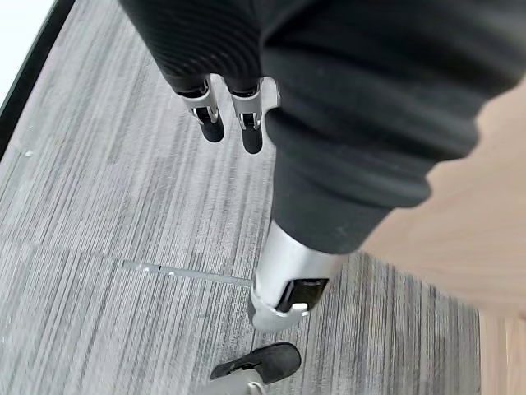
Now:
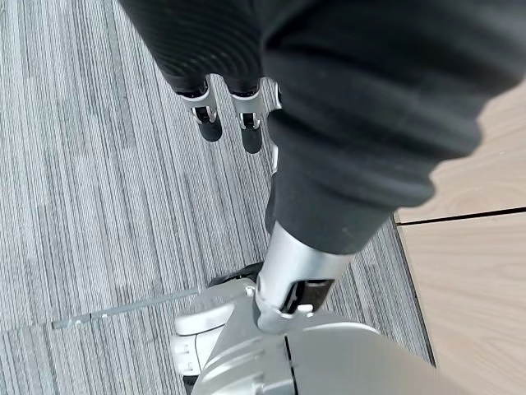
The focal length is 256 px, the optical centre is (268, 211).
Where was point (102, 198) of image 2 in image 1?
[211, 170]
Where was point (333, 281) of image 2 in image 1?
on the gripper
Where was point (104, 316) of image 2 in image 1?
[171, 274]
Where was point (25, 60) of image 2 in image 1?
hidden
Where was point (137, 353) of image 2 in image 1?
[185, 323]
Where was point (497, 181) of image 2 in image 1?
out of view
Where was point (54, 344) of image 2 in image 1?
[116, 281]
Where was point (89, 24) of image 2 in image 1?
hidden
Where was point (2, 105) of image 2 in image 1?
hidden
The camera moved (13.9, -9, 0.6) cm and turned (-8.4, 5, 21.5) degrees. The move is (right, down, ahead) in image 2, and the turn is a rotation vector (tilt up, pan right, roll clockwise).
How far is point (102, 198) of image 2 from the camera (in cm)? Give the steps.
Match in image 1: (211, 170)
Lens distortion: small
Without the rotation = (211, 170) rotated by (8.4, -5, -21.5) degrees = (166, 159)
Disparity in x = 166 - 102 = 64 px
Pixels from centre = 166 - 268 = -102 px
Depth = (focal length * move right - pixels from centre * move ahead) / disparity = (256 * 13.9 - (-102) * 0.6) / 64 = (3558.4 - (-61.2)) / 64 = 3619.6 / 64 = 56.6 cm
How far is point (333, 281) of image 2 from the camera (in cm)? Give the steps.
Match in image 1: it moves with the camera, so can't triangulate
Depth by eye ≈ 8.7 cm
